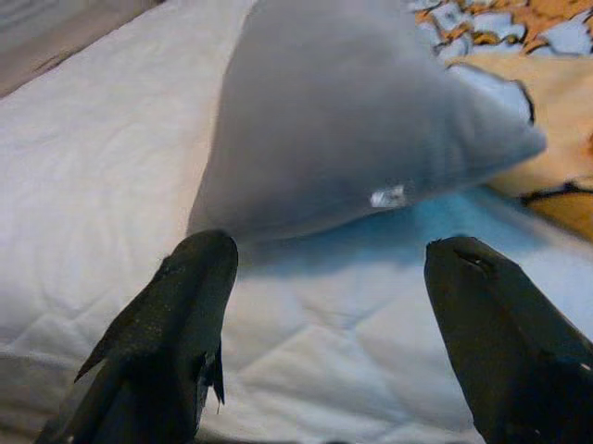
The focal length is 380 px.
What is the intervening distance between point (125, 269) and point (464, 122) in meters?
0.336

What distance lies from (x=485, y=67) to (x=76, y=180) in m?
0.522

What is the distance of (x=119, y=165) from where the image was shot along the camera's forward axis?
495 mm

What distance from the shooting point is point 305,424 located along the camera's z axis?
329 millimetres

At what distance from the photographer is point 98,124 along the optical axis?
0.588 meters

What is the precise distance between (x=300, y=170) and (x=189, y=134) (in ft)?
0.973

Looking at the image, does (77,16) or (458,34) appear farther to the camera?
(77,16)

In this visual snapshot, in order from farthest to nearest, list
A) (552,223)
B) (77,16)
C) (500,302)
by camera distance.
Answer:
(77,16) → (552,223) → (500,302)

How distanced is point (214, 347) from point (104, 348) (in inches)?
1.05

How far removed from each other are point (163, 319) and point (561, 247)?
340 millimetres

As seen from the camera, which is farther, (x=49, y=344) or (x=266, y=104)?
(x=49, y=344)

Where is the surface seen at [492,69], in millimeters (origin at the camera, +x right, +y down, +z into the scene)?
(220, -177, 427)

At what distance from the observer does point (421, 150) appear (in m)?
0.268

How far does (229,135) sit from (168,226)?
0.461ft

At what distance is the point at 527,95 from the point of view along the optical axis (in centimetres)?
39.8

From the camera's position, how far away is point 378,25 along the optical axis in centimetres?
30.8

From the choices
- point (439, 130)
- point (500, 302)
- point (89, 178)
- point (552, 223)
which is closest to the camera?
point (500, 302)

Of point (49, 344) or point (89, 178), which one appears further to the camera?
point (89, 178)

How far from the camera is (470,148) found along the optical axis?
0.871 ft

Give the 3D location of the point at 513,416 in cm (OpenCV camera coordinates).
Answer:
(3.8, 3.4, 6.6)

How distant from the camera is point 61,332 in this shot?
39.6cm

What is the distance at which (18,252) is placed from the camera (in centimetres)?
42.8

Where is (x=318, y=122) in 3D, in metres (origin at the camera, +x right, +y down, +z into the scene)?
(0.014, -0.075, 0.276)
